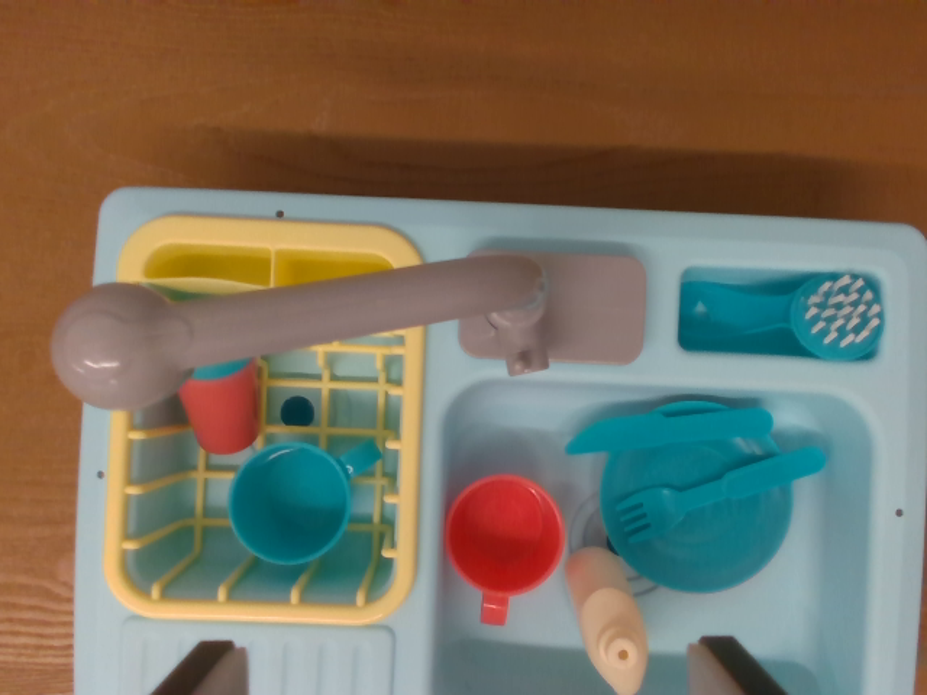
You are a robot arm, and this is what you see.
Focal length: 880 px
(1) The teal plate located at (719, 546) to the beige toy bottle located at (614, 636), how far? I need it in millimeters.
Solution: 117
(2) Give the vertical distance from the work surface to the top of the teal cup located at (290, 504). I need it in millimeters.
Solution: 94
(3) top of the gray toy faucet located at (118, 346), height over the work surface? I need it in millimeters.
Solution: 298
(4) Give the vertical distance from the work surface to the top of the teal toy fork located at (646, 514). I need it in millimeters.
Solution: 60
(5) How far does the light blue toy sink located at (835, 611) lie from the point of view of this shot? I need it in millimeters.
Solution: 450
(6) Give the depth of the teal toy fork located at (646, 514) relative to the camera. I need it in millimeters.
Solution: 464
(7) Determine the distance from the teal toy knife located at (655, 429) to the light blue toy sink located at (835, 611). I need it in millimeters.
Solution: 127
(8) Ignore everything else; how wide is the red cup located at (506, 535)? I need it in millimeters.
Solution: 57
